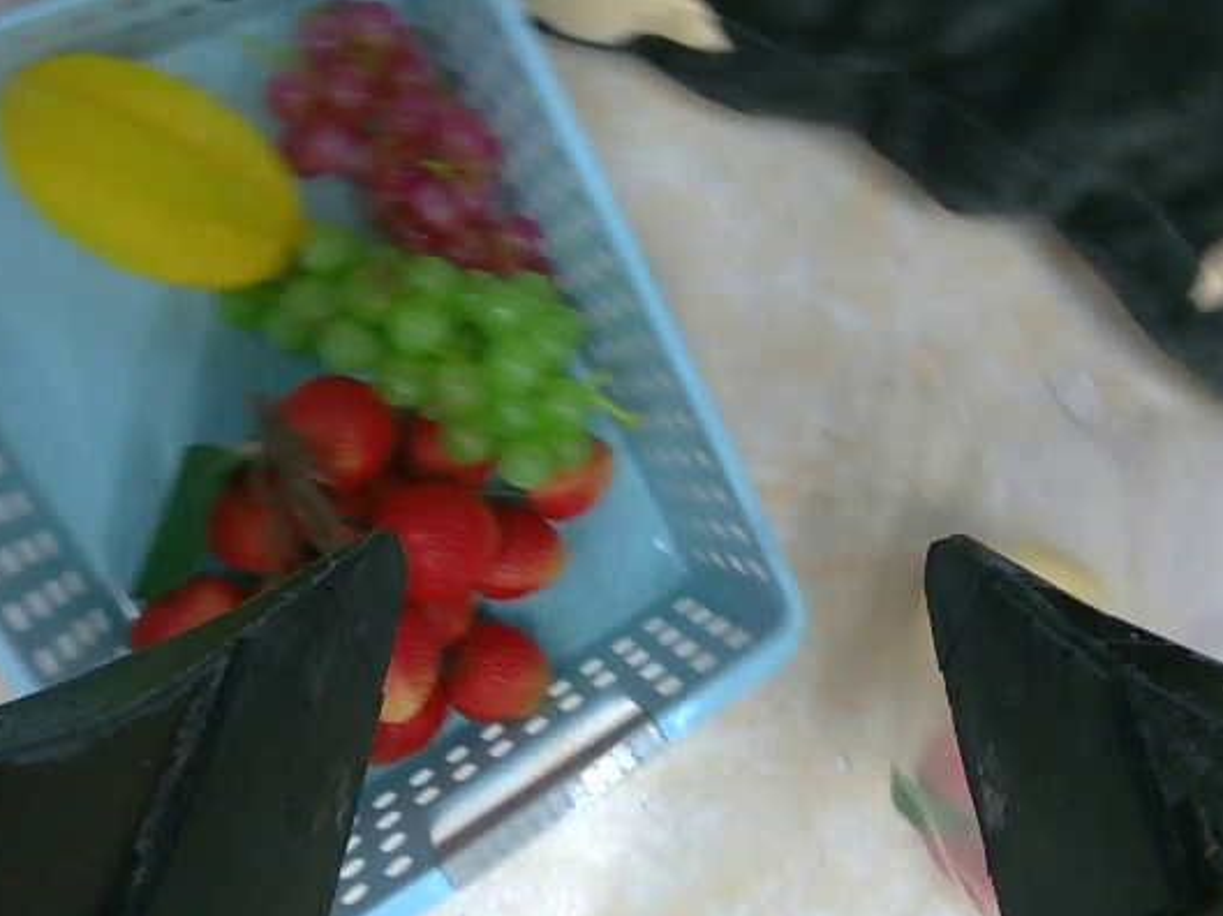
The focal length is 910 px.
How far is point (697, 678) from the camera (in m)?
0.305
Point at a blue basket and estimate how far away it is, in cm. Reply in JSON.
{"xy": [65, 378], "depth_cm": 30.3}
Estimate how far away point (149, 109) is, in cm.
27.5
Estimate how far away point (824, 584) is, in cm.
40.9
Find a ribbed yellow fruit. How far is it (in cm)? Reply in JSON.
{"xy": [158, 176], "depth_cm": 26.9}
